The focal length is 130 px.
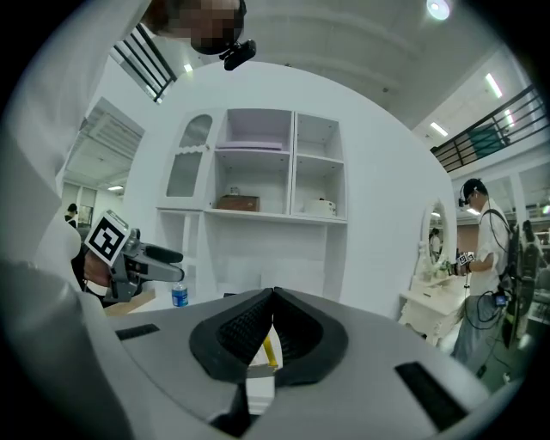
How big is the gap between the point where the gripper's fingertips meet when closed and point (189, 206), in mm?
591

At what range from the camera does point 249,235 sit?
2.579ft

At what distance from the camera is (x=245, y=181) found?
805 mm

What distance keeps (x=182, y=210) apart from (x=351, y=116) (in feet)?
4.728

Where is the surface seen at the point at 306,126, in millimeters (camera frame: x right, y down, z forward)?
(201, -595, 712)

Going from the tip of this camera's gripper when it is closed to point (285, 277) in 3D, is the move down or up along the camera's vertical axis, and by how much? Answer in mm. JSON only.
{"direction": "down", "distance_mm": 306}

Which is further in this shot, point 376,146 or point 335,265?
point 376,146

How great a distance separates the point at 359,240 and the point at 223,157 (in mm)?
975

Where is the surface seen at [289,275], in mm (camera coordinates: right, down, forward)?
(89, 349, 771)

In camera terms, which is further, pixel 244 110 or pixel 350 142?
pixel 350 142

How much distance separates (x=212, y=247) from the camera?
66.1 cm

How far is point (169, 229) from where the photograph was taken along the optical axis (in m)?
0.614

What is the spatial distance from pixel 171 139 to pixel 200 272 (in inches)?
49.38

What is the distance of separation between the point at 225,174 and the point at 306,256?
28.33 inches

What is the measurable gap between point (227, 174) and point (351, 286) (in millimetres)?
1105

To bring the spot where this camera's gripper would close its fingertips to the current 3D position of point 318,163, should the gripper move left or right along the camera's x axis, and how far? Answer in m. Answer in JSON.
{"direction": "right", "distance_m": 0.238}

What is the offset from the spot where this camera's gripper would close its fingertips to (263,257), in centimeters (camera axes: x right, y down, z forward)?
(-6.4, 17.9, 67.1)

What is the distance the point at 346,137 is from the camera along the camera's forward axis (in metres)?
0.835

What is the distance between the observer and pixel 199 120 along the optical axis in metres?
0.588

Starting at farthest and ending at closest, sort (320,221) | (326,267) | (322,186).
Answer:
(322,186), (326,267), (320,221)

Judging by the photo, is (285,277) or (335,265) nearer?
(335,265)

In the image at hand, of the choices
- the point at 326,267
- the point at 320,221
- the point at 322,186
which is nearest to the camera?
the point at 320,221

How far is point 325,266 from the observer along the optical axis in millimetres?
758

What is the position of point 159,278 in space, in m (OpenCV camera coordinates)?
(-0.204, 0.103, 0.172)

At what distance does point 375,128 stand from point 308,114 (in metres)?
0.775

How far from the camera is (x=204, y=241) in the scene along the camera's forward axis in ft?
1.864

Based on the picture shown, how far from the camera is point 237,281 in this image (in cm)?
75.8
